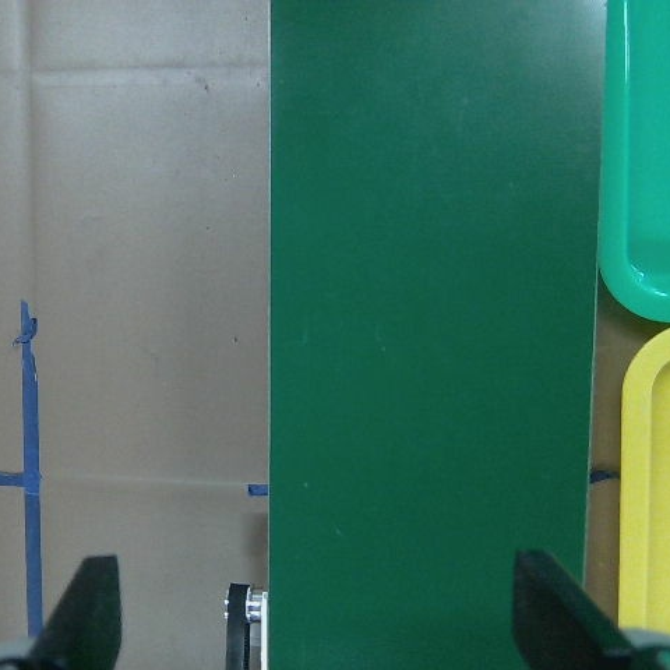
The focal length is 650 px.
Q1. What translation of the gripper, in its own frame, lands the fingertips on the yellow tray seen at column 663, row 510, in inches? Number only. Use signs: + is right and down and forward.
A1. +8.3, +2.3, +7.6

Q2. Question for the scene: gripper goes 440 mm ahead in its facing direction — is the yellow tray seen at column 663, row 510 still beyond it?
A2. Nope.

